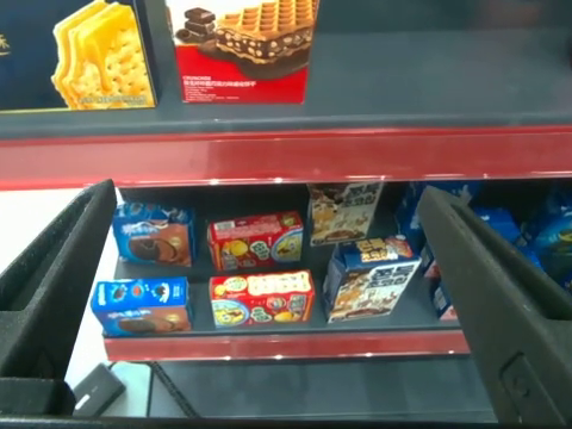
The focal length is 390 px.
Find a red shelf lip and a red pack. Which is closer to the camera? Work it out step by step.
Red shelf lip: at (552, 150), depth ~ 26.8 cm
Red pack: at (253, 242), depth ~ 57.2 cm
Compare the depths: 26.8 < 57.2
Closer to the camera: red shelf lip
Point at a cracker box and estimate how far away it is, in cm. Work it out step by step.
Position in the image: (257, 298)
Opposite edges: (213, 302), (314, 295)
Size in pixels = sqrt((314 - 213)**2 + (302 - 295)**2) = 101 px
Physical size ~ 13.2 cm
Distance = focal length * physical size / size in pixels = 390 * 13.2 / 101 = 51.0 cm
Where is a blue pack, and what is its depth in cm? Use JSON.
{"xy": [138, 305], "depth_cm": 49.9}
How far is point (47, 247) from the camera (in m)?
0.095
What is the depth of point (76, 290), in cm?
9.8
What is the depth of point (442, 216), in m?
0.111
